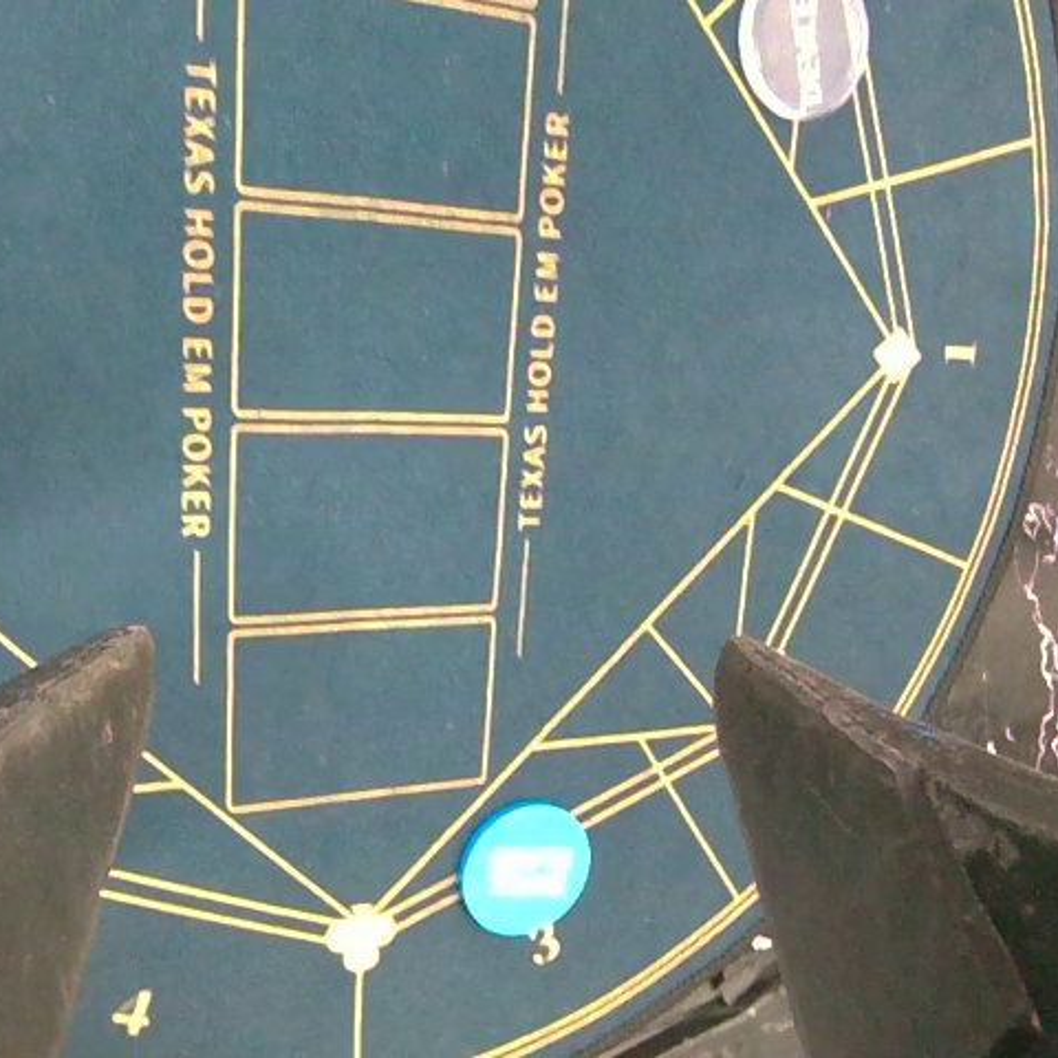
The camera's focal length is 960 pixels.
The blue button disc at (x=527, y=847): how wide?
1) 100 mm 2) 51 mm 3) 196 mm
2) 51 mm
